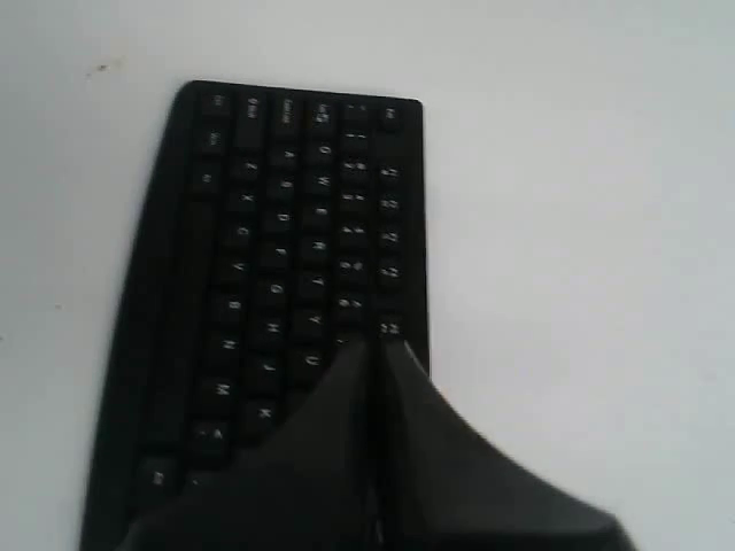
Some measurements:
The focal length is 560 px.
Operator: Is the spot at (677,49) or is the spot at (384,373) the farther one from the camera?
Robot: the spot at (677,49)
Operator: What's the 3D distance the spot at (142,100) to the spot at (677,49), in cm?
Robot: 35.1 centimeters
Operator: Estimate the real-world distance between the spot at (709,29) and the spot at (384,373). Answer in cm.
Robot: 42.6 centimeters
Operator: is the spot at (709,29) more distant from the lens than the spot at (142,100)
Robot: yep
Operator: How far away does the spot at (577,132) sit from the point where this was shot, in cm?
Robot: 35.4 centimeters
Operator: how far is the spot at (577,132) from the spot at (71,183) in real life
Answer in cm.
Robot: 29.4 centimeters
Operator: please estimate depth for the spot at (695,511)
Answer in cm.
Robot: 27.1 centimeters
